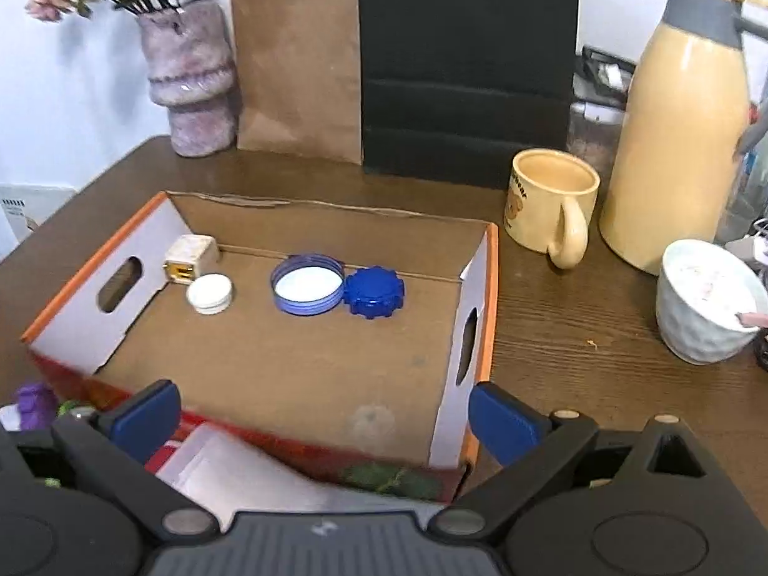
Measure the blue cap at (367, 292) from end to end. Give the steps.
Actual size ≈ 5.1 cm
Endpoints: (344, 292), (404, 292)
Size in the image = 404 − 344 = 60 px
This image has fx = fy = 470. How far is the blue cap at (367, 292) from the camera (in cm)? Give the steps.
Depth = focal length × actual size / size in the image = 470 × 5.1 / 60 = 40.0 cm
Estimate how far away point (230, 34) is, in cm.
64.3
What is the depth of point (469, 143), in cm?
53.0
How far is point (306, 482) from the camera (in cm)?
21.9
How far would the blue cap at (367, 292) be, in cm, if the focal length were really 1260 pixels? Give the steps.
Depth = focal length × actual size / size in the image = 1260 × 5.1 / 60 = 107.1 cm
